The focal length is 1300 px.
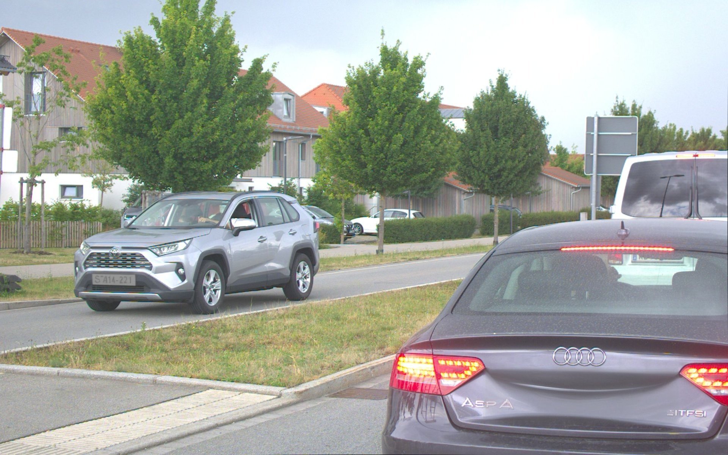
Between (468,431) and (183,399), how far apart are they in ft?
17.4

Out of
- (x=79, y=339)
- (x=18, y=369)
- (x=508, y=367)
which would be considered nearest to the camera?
(x=508, y=367)

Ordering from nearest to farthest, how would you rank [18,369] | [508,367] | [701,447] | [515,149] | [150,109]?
[701,447] < [508,367] < [18,369] < [150,109] < [515,149]

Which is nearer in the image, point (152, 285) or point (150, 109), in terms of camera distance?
point (152, 285)

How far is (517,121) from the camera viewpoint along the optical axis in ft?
171

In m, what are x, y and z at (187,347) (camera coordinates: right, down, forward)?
(-1.71, 1.22, 12.77)

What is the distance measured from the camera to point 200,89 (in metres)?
29.7

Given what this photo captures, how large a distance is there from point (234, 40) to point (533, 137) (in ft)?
77.3

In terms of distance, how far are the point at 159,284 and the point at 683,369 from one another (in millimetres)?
12652

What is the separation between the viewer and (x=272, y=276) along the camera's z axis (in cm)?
1835

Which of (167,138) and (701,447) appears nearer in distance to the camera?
(701,447)

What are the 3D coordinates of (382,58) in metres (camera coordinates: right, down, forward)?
(0.68, -5.25, 41.67)

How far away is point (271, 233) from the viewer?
60.4ft

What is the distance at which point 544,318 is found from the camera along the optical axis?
492 cm

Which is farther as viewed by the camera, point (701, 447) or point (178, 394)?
point (178, 394)

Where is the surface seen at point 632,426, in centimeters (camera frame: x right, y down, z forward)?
(94, 70, 450)

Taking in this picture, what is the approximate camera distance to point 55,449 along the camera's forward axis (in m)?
7.91

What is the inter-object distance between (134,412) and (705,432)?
5548mm

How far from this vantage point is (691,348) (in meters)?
4.34

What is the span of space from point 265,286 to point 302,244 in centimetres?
126

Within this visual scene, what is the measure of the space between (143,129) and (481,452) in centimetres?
2640

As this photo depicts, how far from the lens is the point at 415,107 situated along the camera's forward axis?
41983mm

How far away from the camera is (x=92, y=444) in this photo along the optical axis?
8.04 metres
